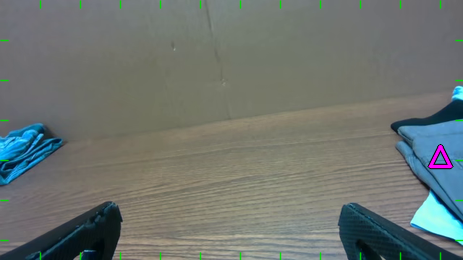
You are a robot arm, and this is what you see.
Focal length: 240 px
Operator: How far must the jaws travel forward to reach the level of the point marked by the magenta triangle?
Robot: 20.8 centimeters from the fingertips.
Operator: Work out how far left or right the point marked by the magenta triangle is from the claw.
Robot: It's 29.1 centimeters right.
